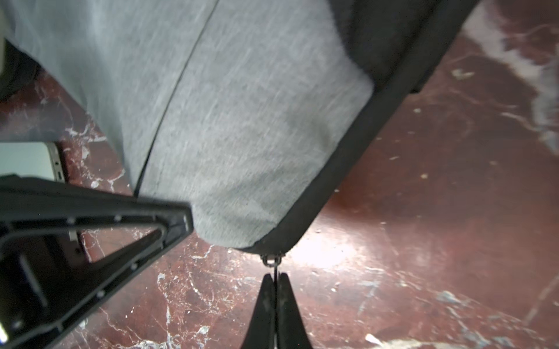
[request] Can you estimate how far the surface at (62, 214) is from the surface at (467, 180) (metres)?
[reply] around 0.196 metres
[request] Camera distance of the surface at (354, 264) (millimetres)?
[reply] around 130 millimetres
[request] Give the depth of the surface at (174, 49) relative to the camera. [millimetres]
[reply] around 82 millimetres
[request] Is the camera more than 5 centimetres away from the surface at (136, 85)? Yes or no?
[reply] yes
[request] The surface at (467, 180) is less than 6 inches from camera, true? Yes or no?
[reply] yes
